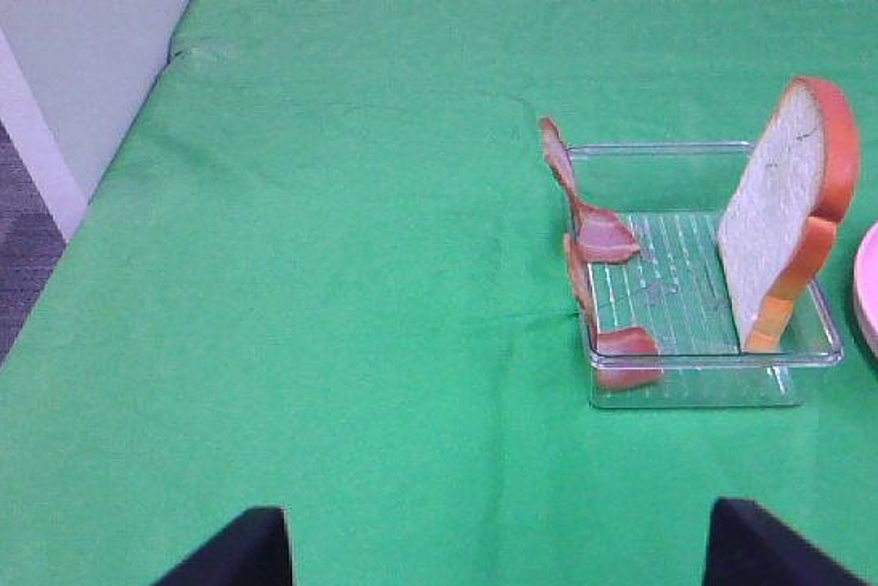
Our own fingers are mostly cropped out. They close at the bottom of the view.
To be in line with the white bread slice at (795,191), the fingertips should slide 6.4 in to the right.
